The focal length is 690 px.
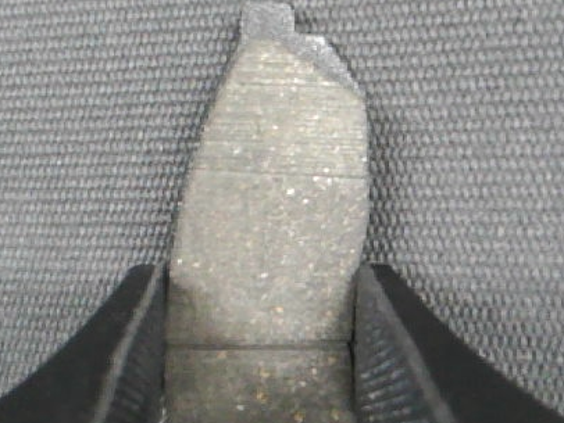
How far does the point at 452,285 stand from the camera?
0.133m

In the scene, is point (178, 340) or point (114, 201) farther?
point (114, 201)

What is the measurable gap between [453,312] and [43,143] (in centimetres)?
9.2

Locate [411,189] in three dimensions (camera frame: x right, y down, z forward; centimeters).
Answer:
(2.5, -0.4, 13.3)

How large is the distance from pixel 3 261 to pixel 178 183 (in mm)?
44

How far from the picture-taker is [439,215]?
5.21 inches

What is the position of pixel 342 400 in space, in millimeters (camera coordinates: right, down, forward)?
(10, 32, 121)

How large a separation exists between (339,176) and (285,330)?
0.028 meters

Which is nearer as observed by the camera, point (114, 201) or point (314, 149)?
point (314, 149)

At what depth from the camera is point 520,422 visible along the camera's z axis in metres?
0.076

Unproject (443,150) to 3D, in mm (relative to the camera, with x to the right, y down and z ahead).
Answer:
(31, -12, 131)

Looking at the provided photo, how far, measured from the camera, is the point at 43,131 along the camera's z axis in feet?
0.484

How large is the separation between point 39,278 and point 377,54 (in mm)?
86

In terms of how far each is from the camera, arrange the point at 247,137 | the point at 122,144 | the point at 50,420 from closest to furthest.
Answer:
the point at 50,420, the point at 247,137, the point at 122,144

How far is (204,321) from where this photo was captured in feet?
0.389

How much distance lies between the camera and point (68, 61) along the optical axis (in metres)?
0.145

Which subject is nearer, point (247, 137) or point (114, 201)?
point (247, 137)

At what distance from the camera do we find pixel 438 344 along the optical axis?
0.092m

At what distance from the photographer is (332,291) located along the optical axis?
0.119 m

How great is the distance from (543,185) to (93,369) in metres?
0.087

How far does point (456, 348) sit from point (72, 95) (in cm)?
9.6

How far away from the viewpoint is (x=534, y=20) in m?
0.126

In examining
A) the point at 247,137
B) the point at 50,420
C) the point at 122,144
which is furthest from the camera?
the point at 122,144
